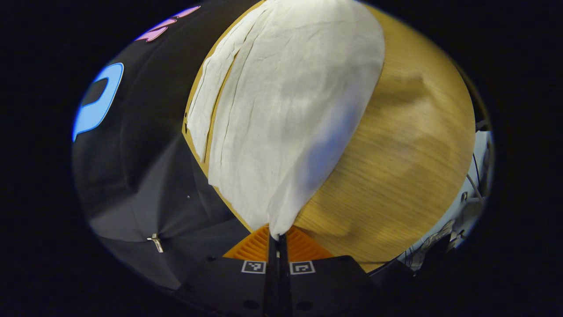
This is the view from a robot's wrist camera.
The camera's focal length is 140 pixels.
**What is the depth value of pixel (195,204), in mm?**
483 millimetres

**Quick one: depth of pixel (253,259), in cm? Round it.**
7 centimetres

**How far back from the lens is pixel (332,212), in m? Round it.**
0.10 metres

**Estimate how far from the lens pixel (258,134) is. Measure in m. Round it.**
0.15 metres

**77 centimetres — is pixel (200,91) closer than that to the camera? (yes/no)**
yes

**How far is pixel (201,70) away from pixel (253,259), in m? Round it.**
0.65 metres

